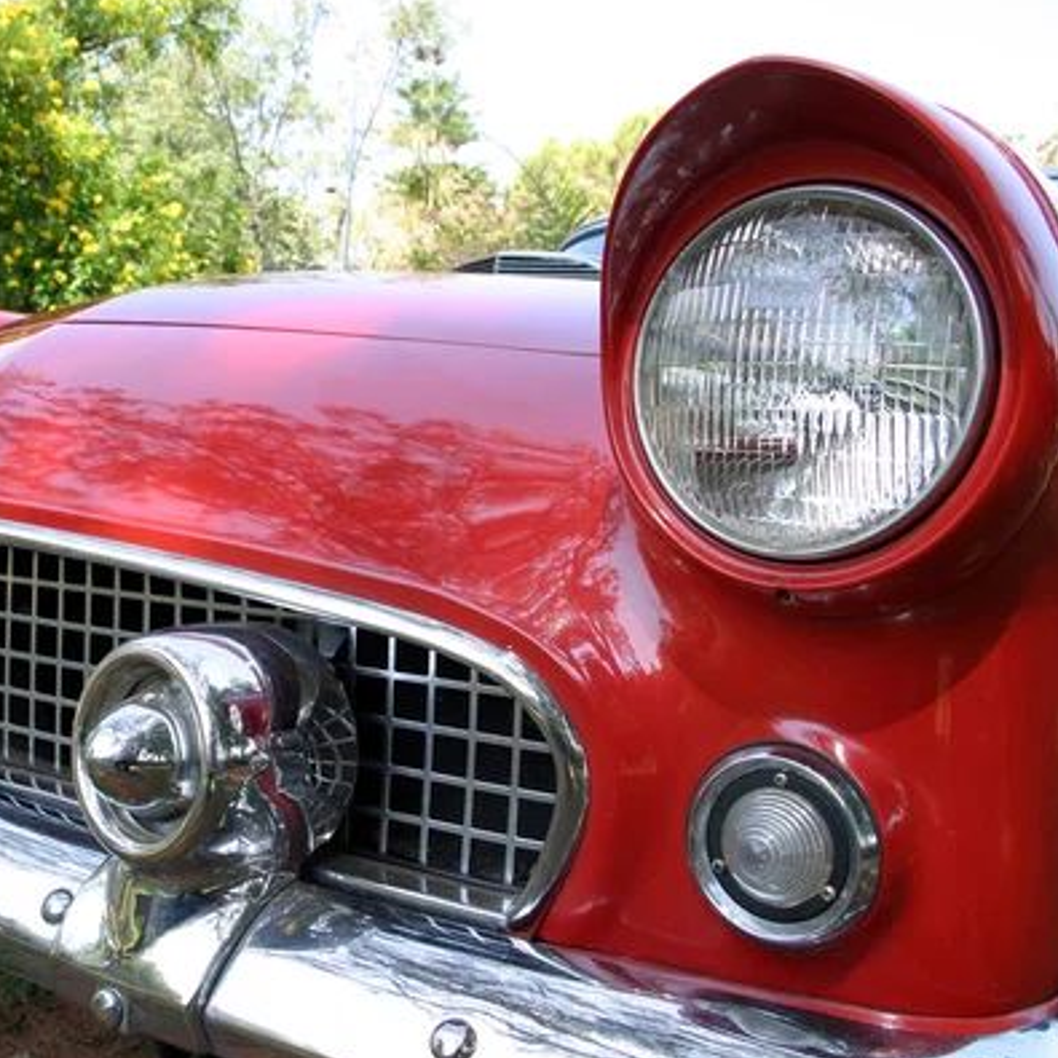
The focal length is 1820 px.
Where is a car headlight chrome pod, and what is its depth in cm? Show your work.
Location: (812, 370)
Edges: (721, 539), (901, 204)
Apparent size = sqrt((901 - 721)**2 + (539 - 204)**2) = 380 px
Actual size ~ 19.2 cm
Distance from the camera = focal length * actual size / apparent size = 1820 * 19.2 / 380 = 92.0 cm
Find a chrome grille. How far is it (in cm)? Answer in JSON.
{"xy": [62, 617], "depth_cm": 123.4}
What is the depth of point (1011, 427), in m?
0.84
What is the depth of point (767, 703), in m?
0.94
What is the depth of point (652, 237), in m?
0.97
